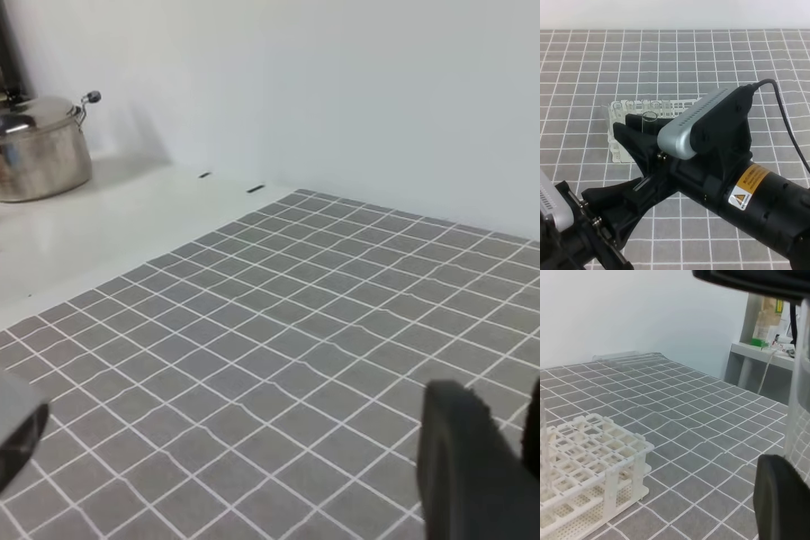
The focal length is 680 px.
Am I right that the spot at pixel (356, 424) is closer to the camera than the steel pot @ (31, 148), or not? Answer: Yes.
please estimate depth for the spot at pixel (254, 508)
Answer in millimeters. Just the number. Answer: 468
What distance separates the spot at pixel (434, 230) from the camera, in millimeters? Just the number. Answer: 845
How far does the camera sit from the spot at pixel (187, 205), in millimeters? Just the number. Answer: 1049
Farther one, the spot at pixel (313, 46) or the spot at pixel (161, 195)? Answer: spot at pixel (161, 195)
